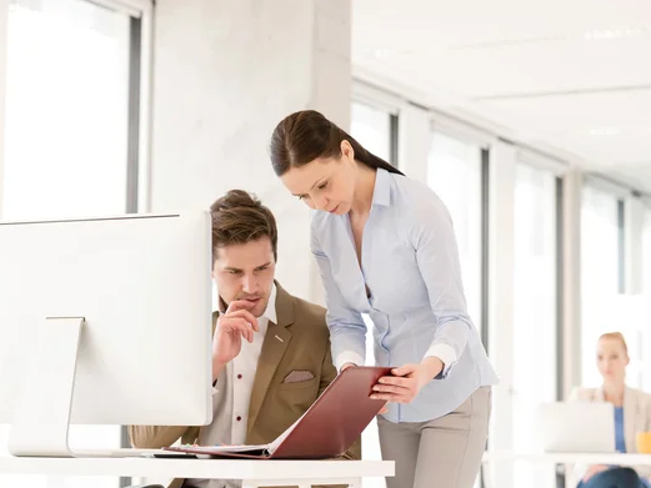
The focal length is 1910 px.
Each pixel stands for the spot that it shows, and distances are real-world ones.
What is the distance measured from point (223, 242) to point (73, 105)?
12.6 ft

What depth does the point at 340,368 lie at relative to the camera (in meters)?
4.18

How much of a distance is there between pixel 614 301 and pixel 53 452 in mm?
12370

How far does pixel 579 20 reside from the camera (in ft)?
30.4

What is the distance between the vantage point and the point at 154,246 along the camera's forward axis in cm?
340

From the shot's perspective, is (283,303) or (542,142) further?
(542,142)

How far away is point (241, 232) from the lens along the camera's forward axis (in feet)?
14.7

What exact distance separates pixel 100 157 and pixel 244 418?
435 cm

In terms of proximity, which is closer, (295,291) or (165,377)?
(165,377)

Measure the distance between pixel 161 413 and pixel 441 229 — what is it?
1024 millimetres

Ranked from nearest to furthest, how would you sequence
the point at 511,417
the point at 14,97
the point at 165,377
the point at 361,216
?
the point at 165,377
the point at 361,216
the point at 14,97
the point at 511,417

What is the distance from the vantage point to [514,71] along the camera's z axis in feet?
35.7

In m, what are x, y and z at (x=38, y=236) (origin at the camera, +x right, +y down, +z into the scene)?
(-0.53, -0.01, 3.55)

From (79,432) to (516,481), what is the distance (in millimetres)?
6243

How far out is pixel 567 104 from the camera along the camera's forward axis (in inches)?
481

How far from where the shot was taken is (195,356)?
335cm

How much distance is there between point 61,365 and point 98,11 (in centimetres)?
538

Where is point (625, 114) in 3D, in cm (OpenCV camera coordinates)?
(198, -86, 1267)

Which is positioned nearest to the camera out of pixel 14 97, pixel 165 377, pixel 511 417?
pixel 165 377

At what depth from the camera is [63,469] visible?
3.31 meters

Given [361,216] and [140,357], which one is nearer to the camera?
[140,357]

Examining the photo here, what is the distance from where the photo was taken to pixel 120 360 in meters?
3.42

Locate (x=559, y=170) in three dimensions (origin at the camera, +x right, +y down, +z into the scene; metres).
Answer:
(1.88, -0.59, 15.43)
